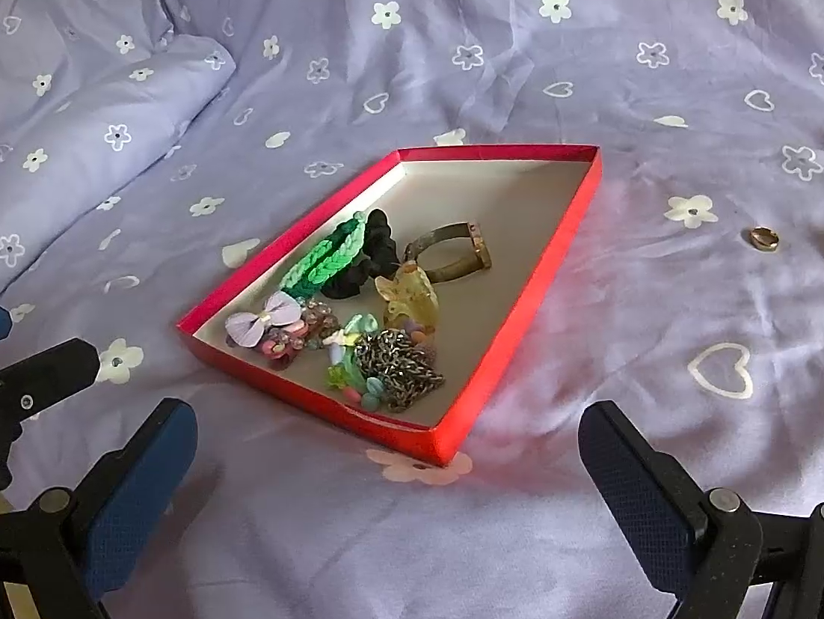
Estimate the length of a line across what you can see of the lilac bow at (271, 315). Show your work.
True span ≈ 4.7 cm
Endpoints: (230, 337), (297, 302)
Apparent span = √((297 - 230)² + (337 - 302)²) = 76 px
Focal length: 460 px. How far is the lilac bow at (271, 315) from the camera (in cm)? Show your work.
Depth = focal length · true span / apparent span = 460 · 4.7 / 76 = 28.4 cm
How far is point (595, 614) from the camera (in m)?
0.098
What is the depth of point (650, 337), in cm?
20.4
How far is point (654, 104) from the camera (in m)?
0.401
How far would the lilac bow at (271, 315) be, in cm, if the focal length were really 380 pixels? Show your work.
Depth = focal length · true span / apparent span = 380 · 4.7 / 76 = 23.5 cm
